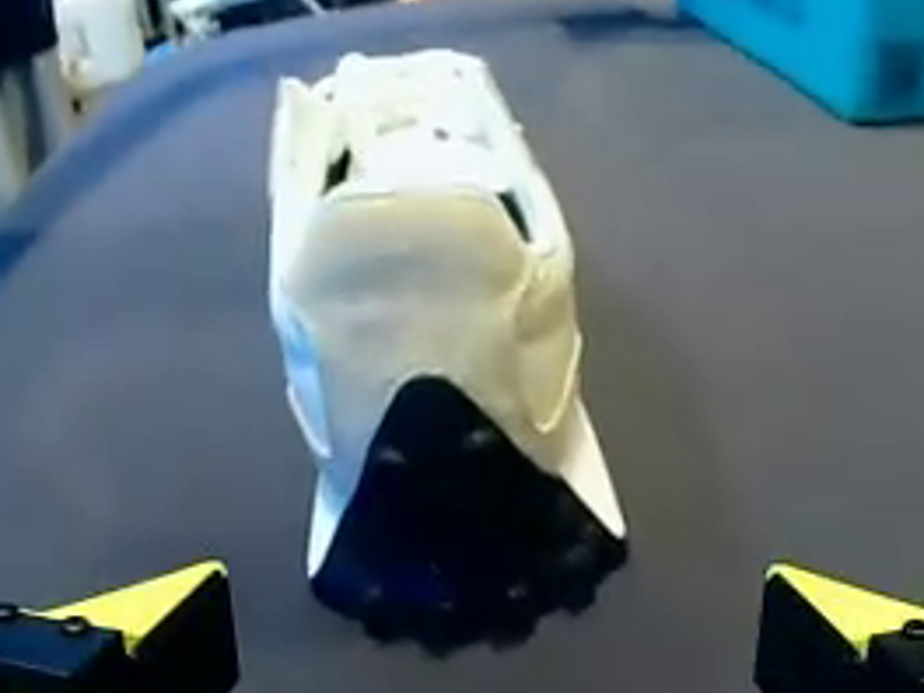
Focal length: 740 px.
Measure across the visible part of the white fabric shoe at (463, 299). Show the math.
Real size ≈ 7.0 cm
Endpoints: (277, 327), (572, 284)
Apparent size = √((572 − 277)² + (327 − 284)²) = 298 px
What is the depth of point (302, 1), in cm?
264.0
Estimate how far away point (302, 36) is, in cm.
81.9
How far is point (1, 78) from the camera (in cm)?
121.9
